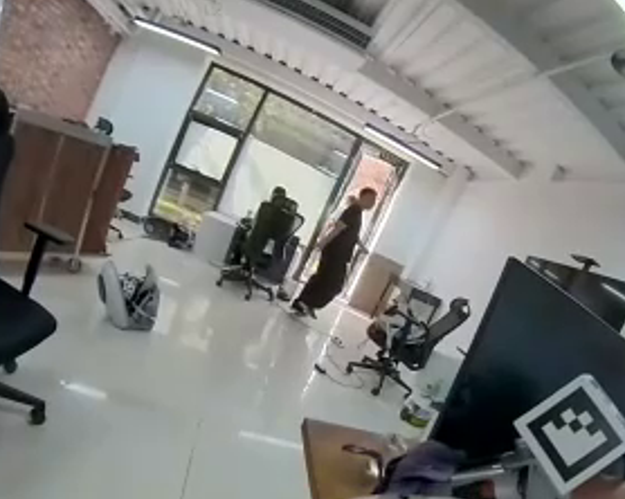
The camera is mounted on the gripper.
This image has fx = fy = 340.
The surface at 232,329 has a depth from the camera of 2.75 m.
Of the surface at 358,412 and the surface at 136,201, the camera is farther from the surface at 136,201.
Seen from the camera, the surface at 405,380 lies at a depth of 3.15 m.
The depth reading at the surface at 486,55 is 2.40 m.
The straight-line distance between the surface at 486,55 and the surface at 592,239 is 1.81 m.
